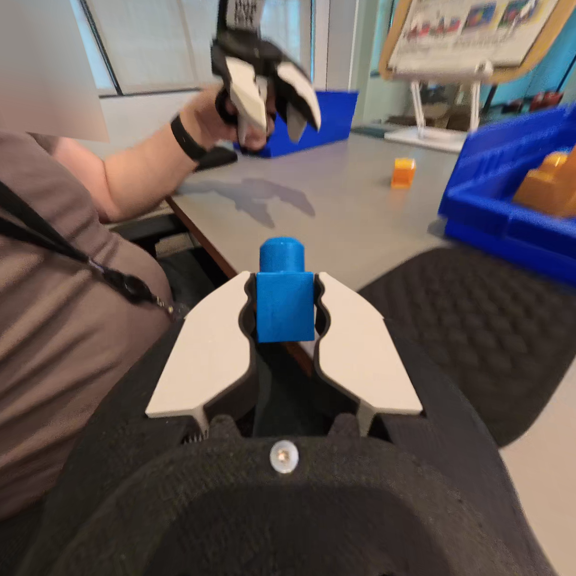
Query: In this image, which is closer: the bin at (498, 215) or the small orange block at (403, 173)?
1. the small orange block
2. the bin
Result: 2
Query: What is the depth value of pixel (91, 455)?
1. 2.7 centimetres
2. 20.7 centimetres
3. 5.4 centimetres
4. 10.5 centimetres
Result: 3
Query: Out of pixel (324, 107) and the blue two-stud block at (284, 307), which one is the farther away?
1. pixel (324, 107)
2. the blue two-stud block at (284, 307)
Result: 1
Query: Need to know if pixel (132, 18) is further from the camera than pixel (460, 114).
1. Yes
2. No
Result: 2
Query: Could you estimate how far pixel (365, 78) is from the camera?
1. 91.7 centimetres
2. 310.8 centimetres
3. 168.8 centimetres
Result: 2
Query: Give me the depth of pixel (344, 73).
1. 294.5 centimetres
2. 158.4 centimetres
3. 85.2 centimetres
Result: 1
